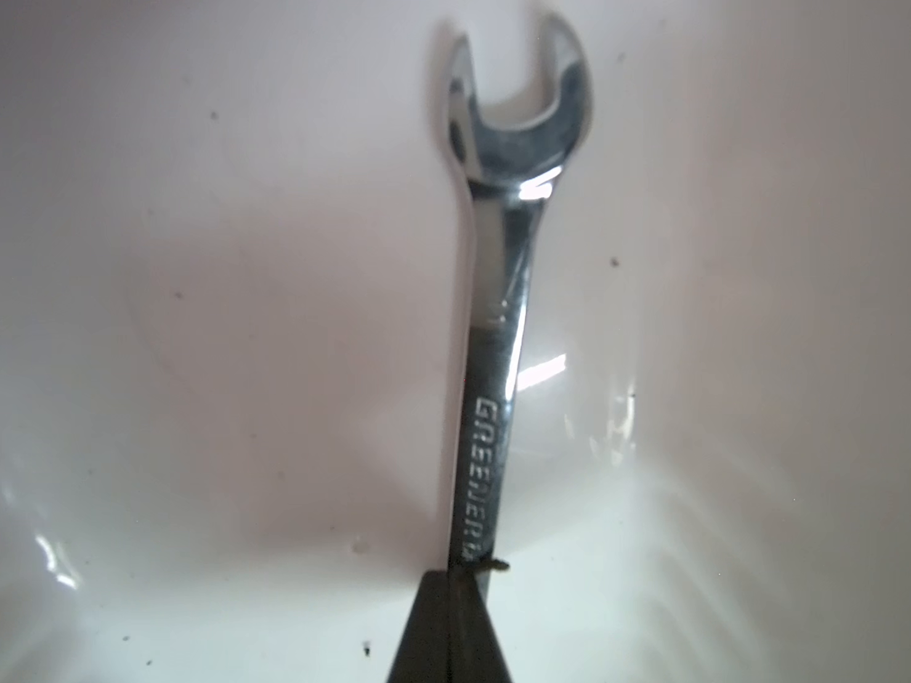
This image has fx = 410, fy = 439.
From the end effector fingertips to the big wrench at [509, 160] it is 9 centimeters.
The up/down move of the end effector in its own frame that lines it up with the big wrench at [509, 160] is 9 centimeters up.
